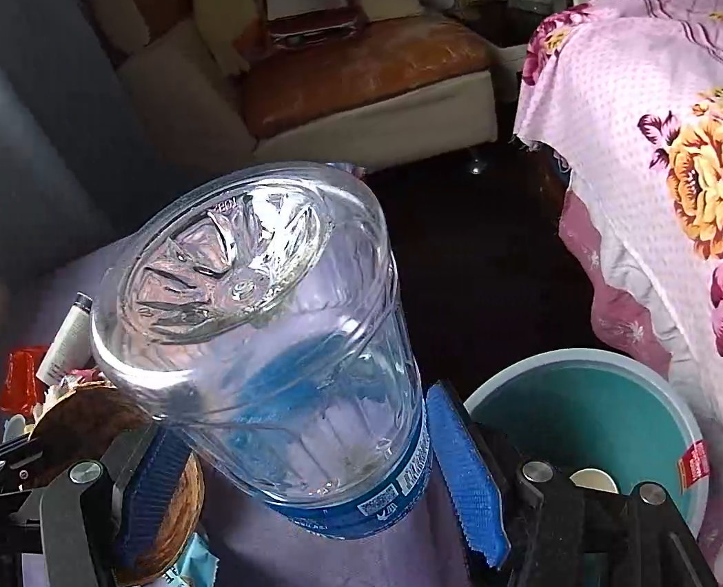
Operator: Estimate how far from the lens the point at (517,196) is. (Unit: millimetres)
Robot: Approx. 1128 mm
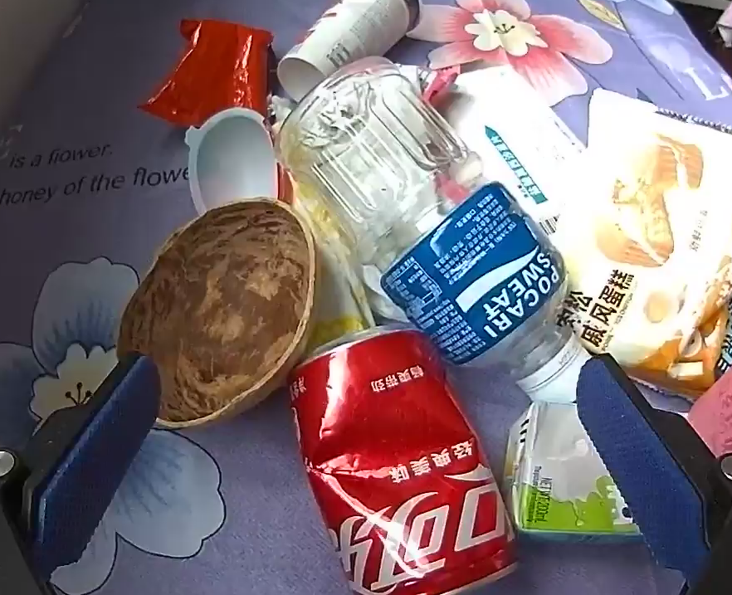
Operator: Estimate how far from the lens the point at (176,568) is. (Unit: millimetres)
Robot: Approx. 177 mm
